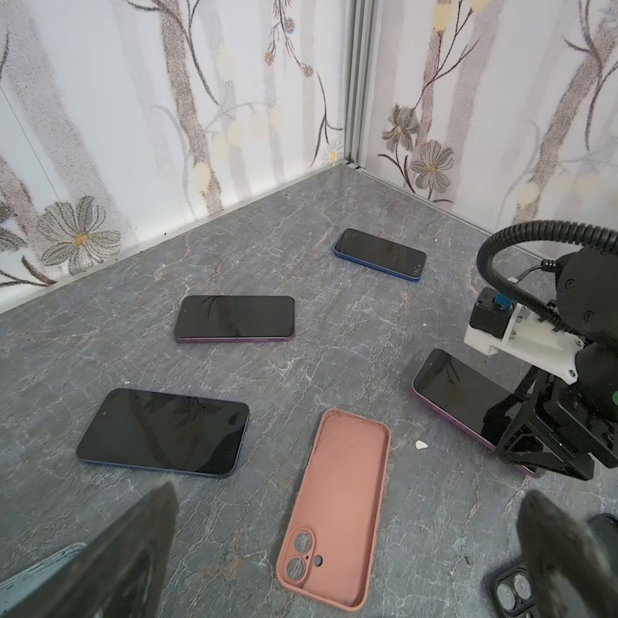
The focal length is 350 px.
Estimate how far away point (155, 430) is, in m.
0.337
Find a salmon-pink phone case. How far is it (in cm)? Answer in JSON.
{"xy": [329, 544], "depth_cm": 29.2}
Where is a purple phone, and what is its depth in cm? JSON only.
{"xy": [212, 318], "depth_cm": 43.9}
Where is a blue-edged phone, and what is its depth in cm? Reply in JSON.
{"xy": [380, 254], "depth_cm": 56.4}
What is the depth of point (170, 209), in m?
0.586
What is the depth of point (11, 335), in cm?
40.5
